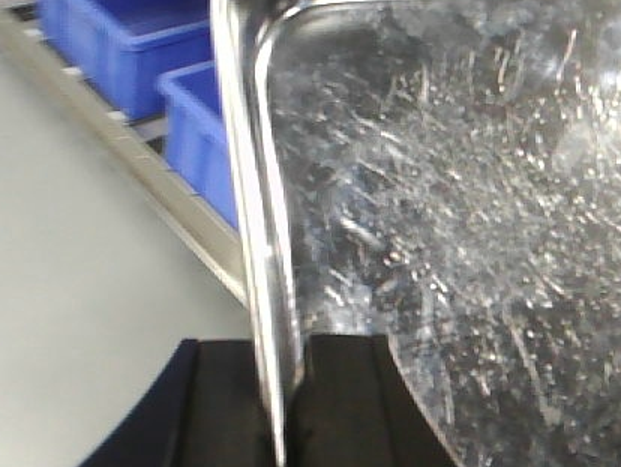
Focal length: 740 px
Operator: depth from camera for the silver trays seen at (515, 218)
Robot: About 182 millimetres
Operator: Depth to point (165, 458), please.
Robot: About 88 millimetres
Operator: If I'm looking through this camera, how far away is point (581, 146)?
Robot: About 189 millimetres
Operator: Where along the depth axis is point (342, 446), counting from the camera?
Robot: About 91 millimetres
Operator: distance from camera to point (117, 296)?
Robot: About 1307 millimetres
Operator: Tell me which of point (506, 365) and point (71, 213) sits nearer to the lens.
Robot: Point (506, 365)
